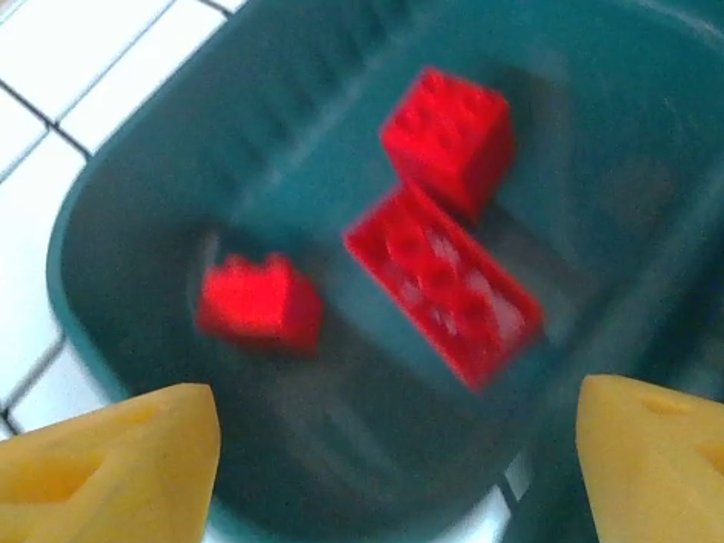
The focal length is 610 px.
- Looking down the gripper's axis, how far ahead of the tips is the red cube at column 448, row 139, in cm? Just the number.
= 11.6
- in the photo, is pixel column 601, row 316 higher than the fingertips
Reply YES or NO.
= YES.
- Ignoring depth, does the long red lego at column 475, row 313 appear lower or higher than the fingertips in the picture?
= Higher.
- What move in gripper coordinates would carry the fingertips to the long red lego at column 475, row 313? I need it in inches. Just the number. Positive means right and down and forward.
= 1.1, 1.8, 3.2
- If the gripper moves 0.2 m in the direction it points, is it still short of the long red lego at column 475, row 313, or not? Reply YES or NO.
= NO.
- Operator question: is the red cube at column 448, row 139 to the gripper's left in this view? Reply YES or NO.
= NO.
